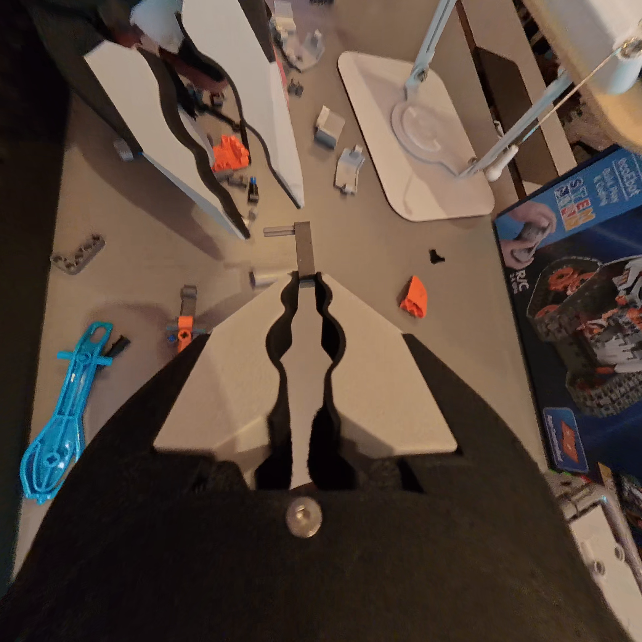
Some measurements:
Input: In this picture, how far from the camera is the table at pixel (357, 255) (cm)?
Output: 29.0 centimetres.
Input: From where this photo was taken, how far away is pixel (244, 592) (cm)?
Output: 4.4 centimetres.
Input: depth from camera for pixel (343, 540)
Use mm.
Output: 49 millimetres.
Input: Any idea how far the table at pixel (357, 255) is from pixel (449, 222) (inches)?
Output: 5.4 inches.
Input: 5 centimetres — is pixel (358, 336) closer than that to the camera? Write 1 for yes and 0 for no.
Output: 0
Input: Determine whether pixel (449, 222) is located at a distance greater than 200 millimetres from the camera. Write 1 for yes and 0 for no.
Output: 1
